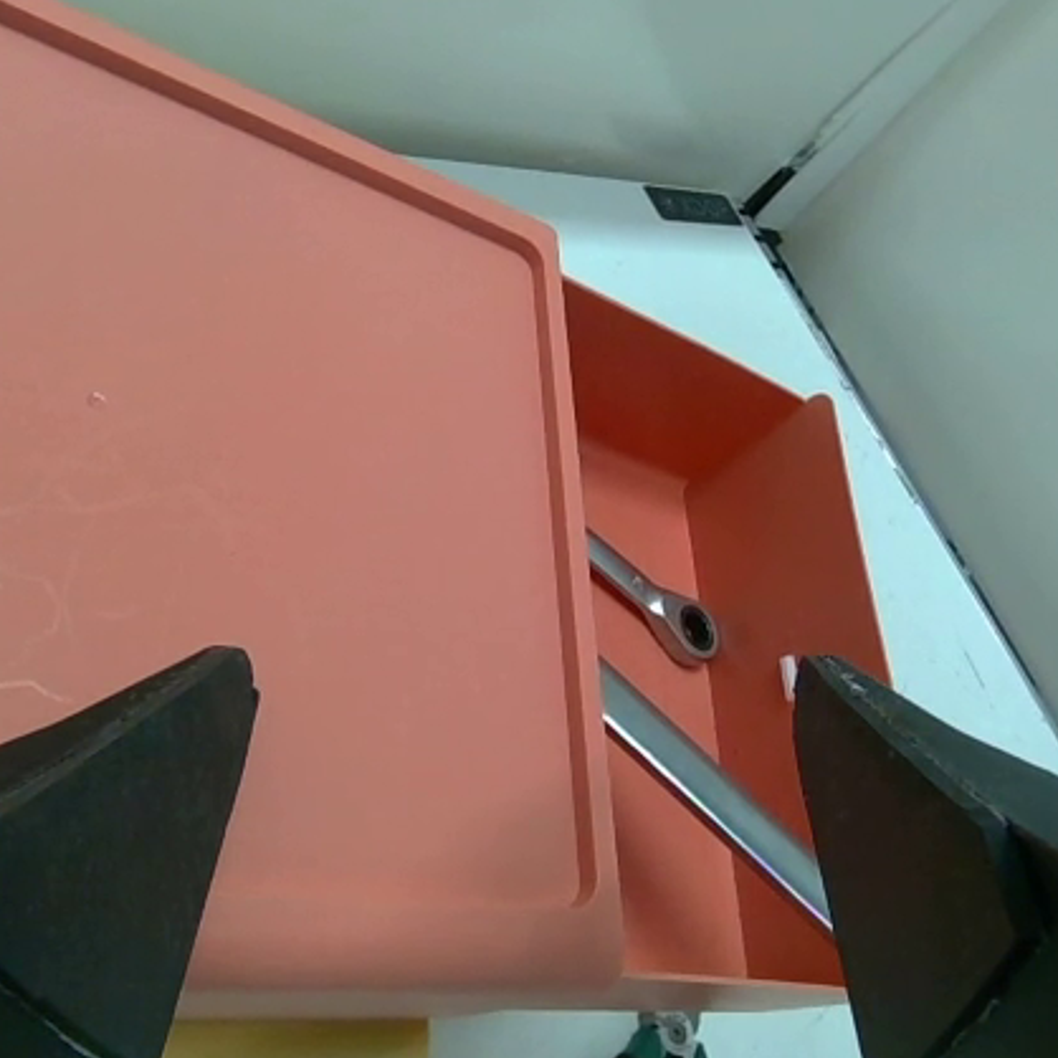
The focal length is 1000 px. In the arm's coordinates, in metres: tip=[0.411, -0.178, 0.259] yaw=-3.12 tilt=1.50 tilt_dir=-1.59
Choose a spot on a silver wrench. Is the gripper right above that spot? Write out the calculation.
Silver wrench: at (684, 628)
Going straight down, the gripper lands at: (401, 757)
Error right in the picture ≈ 0.126 m
Error up in the picture ≈ 0.099 m
Picture right, in the arm's axes = (cos(yaw), sin(yaw)) = (cos(-3.12), sin(-3.12)) = (-1.000, -0.022)
Picture up, in the arm's axes = (-sin(yaw), cos(yaw)) = (0.022, -1.000)
Move = error right × picture right + error up × picture up = 0.126 × (-1.000, -0.022) + 0.099 × (0.022, -1.000) = (-0.124, -0.102) m
Target = tip + move = (0.411, -0.178) + (-0.124, -0.102) = (0.287, -0.280) m
Distance to move = √((-0.124)² + (-0.102)²) = 0.161 m
Lined up (within 0.02 m)? 0.161 ≥ 0.02, so no
